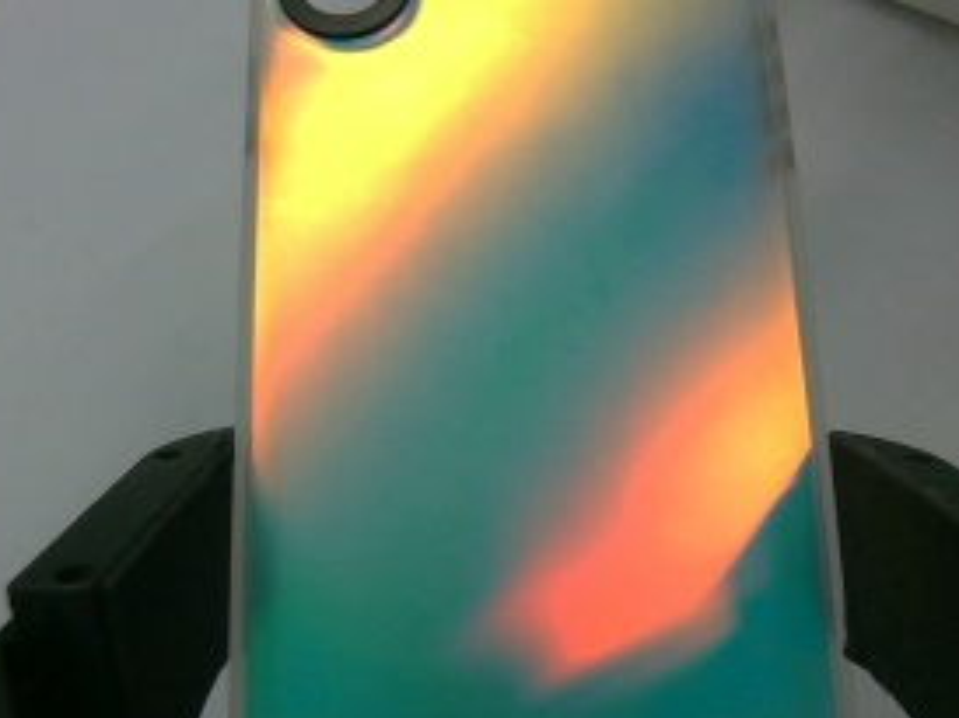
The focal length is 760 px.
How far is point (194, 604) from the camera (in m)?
0.080
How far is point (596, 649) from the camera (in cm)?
8.1
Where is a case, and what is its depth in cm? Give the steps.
Position in the image: (540, 436)
Opposite edges: (250, 420), (810, 420)
Size in pixels = 810 - 250 = 560 px
Real size: about 6.2 cm
Depth = focal length * real size / size in pixels = 760 * 6.2 / 560 = 8.4 cm
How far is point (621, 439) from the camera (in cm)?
8.4
